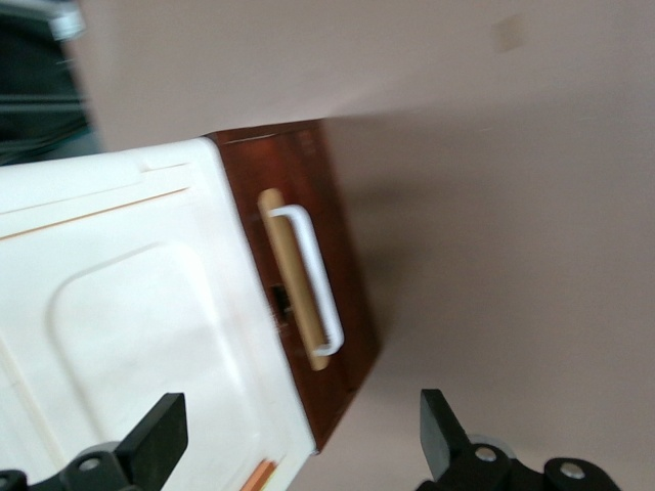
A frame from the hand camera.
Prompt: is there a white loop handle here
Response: Yep

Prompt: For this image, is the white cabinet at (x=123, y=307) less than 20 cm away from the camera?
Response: Nope

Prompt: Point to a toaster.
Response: I can't see the toaster here.

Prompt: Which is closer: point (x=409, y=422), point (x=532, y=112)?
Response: Point (x=532, y=112) is the nearer one.

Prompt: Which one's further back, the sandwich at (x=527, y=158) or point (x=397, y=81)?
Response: I can't find the sandwich in this picture.

